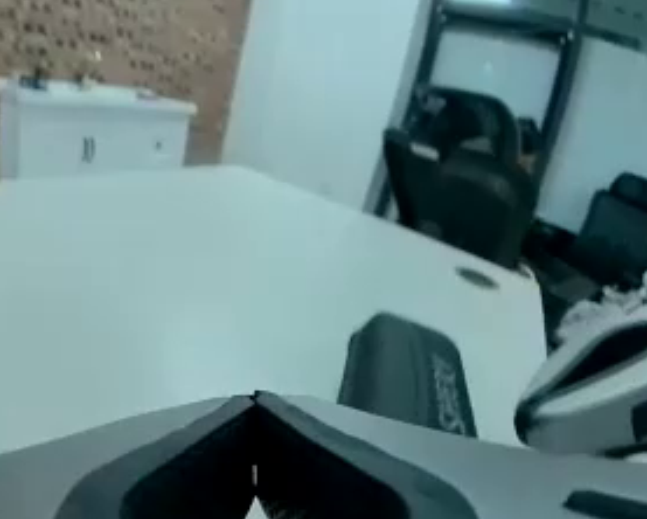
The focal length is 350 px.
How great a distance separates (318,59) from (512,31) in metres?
1.262

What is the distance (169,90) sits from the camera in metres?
2.058

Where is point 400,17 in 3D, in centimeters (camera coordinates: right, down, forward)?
(52.0, -143.1, 187.9)

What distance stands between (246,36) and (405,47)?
4.177 ft

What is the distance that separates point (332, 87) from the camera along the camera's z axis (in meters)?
2.193

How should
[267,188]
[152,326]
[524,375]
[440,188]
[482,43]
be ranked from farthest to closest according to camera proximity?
1. [482,43]
2. [440,188]
3. [267,188]
4. [524,375]
5. [152,326]

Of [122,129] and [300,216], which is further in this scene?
[122,129]

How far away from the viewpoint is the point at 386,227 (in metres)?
0.549

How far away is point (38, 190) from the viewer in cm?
33.5

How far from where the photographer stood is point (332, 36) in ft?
6.875

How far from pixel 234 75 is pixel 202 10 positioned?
2.006ft

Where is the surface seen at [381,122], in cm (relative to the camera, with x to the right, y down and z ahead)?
(37.9, -83.2, 211.4)

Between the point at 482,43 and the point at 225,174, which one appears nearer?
the point at 225,174

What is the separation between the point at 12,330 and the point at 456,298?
40.0cm

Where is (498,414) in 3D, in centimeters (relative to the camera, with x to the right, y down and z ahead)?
(12.2, 10.7, 23.5)

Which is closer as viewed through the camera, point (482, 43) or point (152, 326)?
point (152, 326)

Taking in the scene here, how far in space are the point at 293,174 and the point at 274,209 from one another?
206.5cm

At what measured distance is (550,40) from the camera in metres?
1.793

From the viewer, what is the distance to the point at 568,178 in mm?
1988

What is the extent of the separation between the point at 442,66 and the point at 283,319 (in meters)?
2.437

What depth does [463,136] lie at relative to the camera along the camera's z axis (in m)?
0.762

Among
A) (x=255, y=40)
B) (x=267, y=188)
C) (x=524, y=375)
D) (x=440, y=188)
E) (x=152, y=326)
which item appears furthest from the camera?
(x=255, y=40)

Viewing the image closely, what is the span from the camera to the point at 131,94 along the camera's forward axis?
169.6cm
